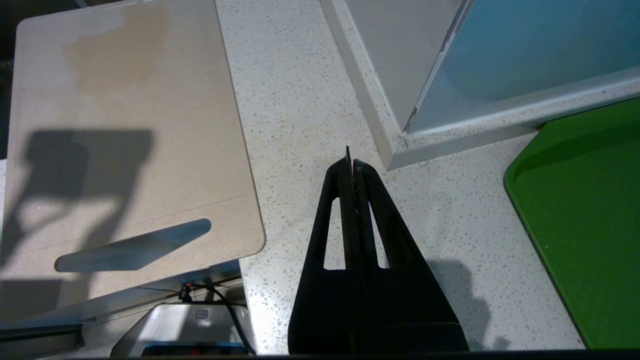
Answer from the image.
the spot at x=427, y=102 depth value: 27.2 cm
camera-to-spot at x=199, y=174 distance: 32.1 cm
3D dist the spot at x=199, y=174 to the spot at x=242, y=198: 5.1 cm
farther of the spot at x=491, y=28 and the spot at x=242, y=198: the spot at x=242, y=198
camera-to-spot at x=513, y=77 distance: 27.2 cm
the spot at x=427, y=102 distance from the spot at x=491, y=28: 7.4 cm
